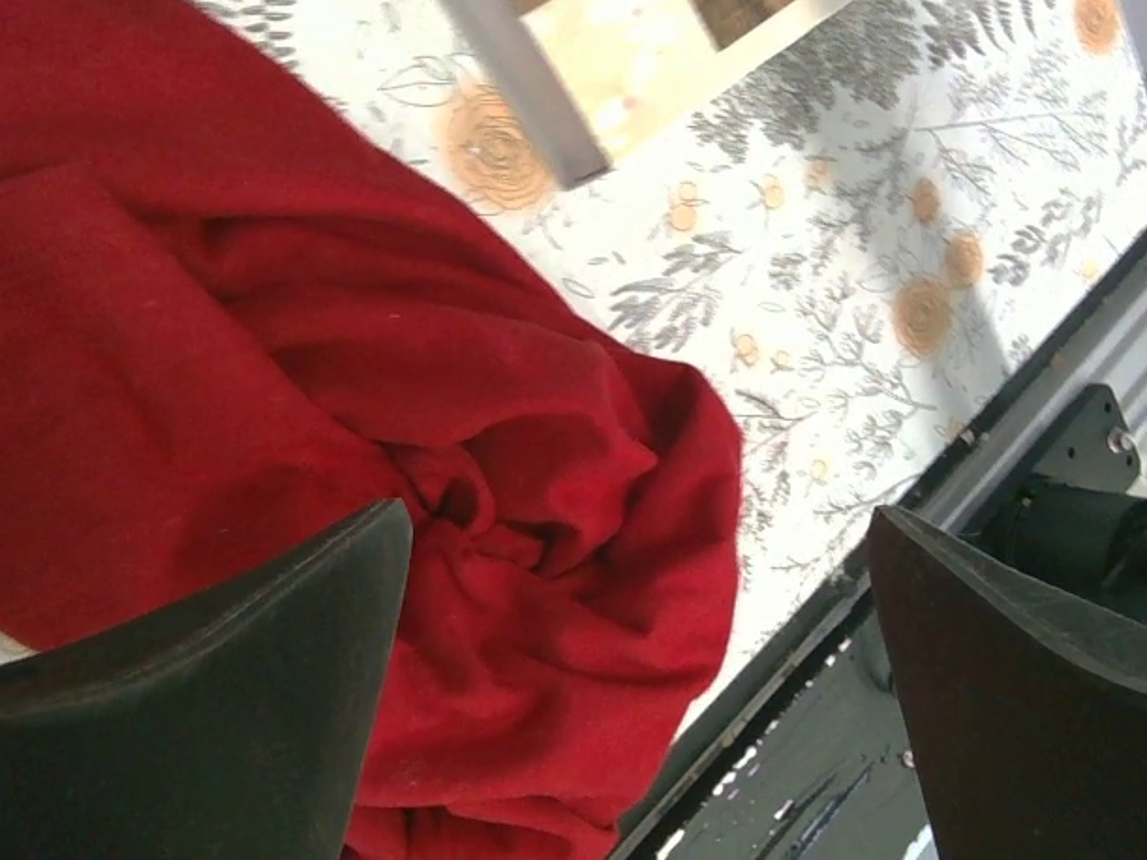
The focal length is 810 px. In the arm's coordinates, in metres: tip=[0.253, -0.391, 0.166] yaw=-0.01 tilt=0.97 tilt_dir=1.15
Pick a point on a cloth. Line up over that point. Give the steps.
Cloth: at (228, 391)
Going straight down, the gripper lands at: (459, 473)
Offset right in the picture ≈ -0.063 m
Offset up in the picture ≈ 0.024 m
Picture right, in the arm's axes = (cos(yaw), sin(yaw)) = (cos(-0.01), sin(-0.01)) = (1.000, -0.010)
Picture up, in the arm's axes = (-sin(yaw), cos(yaw)) = (0.010, 1.000)
Move = offset right · picture right + offset up · picture up = -0.063 · (1.000, -0.010) + 0.024 · (0.010, 1.000) = (-0.063, 0.025) m
Goal = tip + move = (0.253, -0.391) + (-0.063, 0.025) = (0.190, -0.366) m
Length of the move = √((-0.063)² + 0.025²) = 0.068 m
Lined up before moving (within 0.02 m)? 0.068 ≥ 0.02, so no
